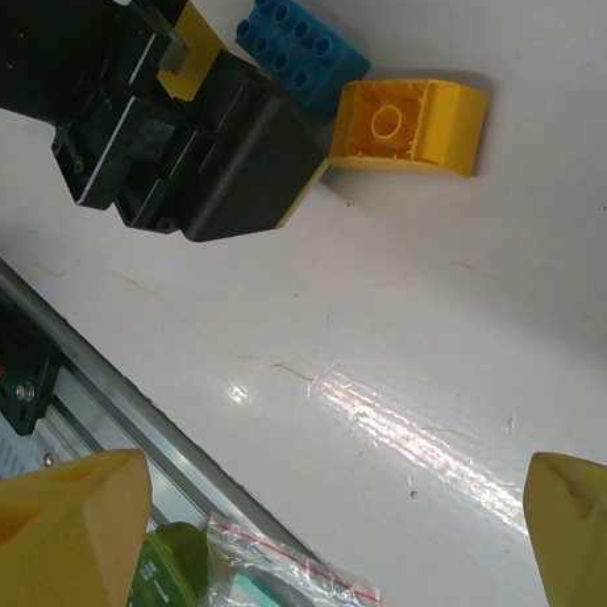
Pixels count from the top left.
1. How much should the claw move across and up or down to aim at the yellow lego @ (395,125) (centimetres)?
2.3 cm right, 3.9 cm up.
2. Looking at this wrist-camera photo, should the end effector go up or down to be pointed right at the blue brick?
Up.
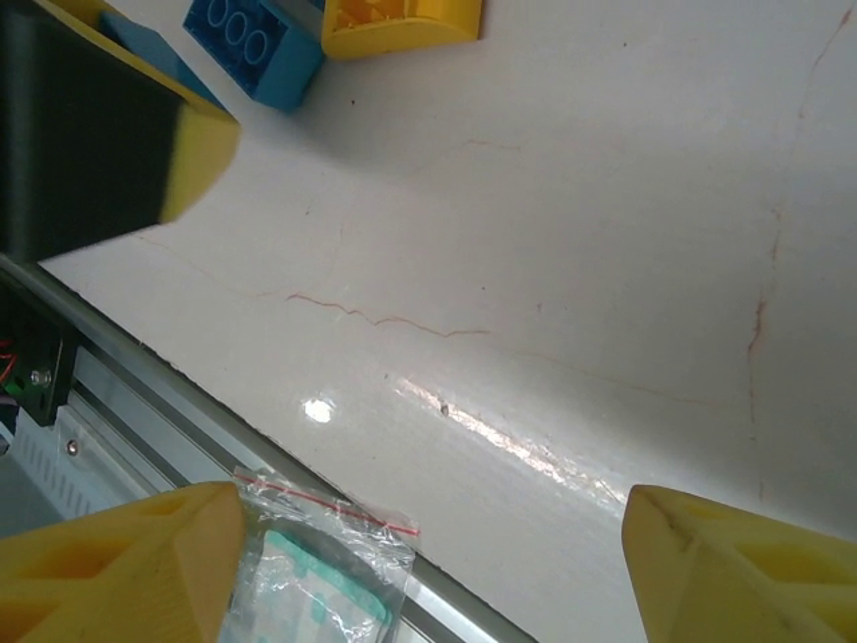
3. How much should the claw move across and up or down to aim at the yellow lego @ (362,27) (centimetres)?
2.4 cm left, 8.2 cm up.
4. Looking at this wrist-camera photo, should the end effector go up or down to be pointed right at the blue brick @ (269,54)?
Up.
